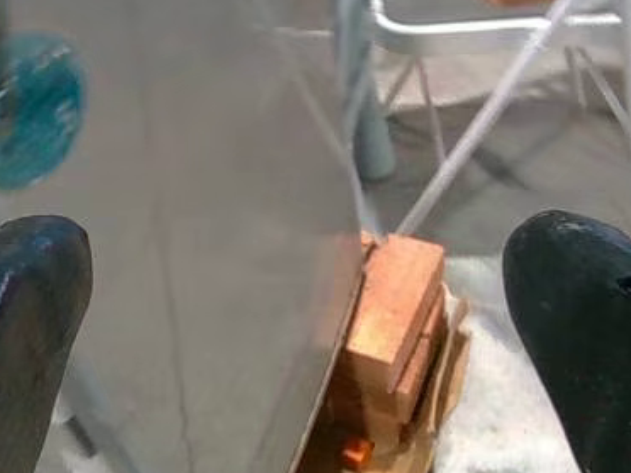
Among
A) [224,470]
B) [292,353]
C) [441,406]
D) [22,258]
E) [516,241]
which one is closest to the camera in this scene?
[22,258]

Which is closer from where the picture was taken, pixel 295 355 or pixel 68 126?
pixel 68 126

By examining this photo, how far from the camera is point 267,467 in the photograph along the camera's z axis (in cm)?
63.6

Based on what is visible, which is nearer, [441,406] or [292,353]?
[292,353]

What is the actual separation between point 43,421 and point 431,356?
90.2 centimetres

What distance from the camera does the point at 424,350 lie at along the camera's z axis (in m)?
0.90

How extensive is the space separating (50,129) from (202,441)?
0.923 feet

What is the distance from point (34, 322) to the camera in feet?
0.25

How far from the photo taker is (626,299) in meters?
0.07

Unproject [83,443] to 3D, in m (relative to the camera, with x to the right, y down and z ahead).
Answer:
(-0.141, 0.126, 0.411)

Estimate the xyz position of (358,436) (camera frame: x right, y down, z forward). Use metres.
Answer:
(0.055, 0.265, 0.927)

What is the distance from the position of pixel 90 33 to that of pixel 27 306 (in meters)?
0.29

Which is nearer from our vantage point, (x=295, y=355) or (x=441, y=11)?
(x=295, y=355)

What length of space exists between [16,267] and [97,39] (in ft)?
0.96

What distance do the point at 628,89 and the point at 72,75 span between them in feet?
2.84

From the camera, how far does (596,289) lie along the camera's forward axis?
0.08m

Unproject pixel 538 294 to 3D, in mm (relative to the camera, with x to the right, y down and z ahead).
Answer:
(30, 8, 95)

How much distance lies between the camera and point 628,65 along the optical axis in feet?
3.12

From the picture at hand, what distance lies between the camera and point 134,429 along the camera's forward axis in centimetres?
41.8

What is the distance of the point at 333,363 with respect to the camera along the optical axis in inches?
30.92

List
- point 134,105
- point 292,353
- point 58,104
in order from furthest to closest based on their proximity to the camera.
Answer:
1. point 292,353
2. point 134,105
3. point 58,104

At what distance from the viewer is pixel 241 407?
1.853 feet

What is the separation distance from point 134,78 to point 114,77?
18 millimetres
